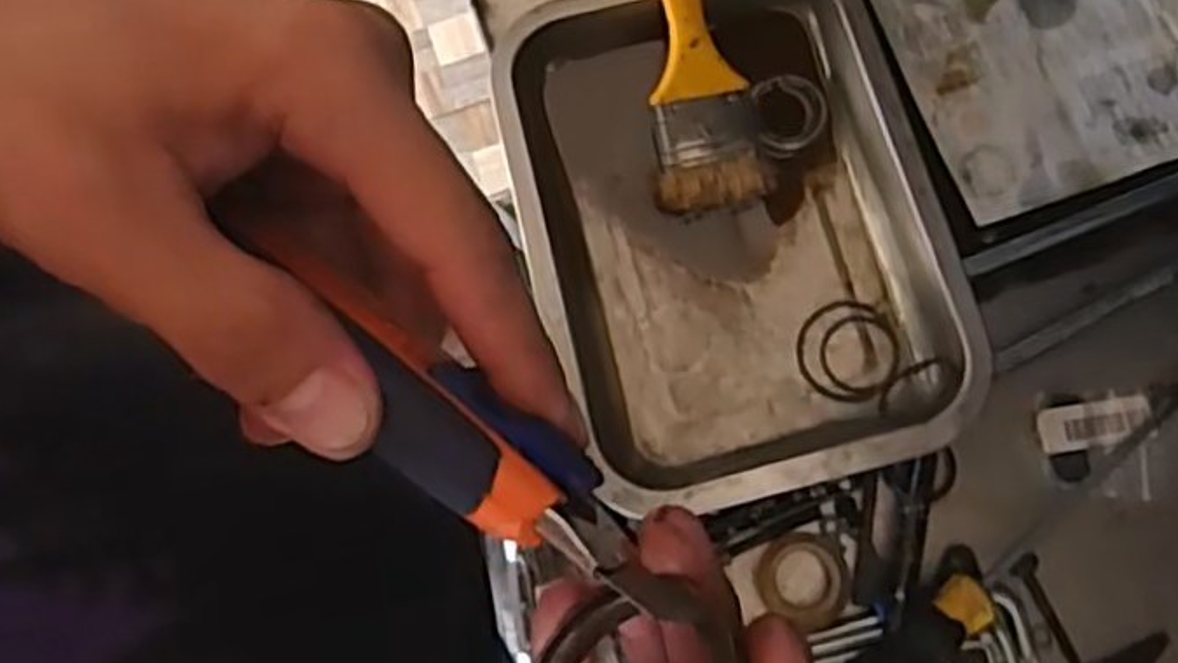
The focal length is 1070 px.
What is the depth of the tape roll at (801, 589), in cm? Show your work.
Endpoints: (805, 531), (805, 635)
Actual size ≈ 4.7 cm
Apparent size = 635 − 531 = 104 px
Depth = focal length × actual size / apparent size = 1070 × 4.7 / 104 = 48.4 cm
